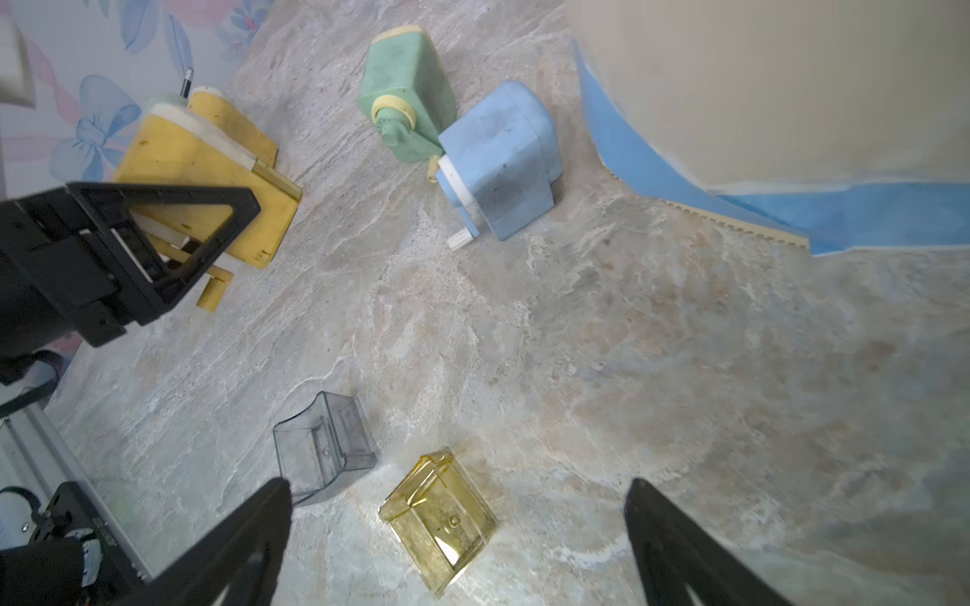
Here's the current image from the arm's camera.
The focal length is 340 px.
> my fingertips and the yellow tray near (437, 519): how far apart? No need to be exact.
~165 mm
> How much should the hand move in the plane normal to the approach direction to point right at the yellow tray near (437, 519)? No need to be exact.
left: 19 mm; down: 140 mm
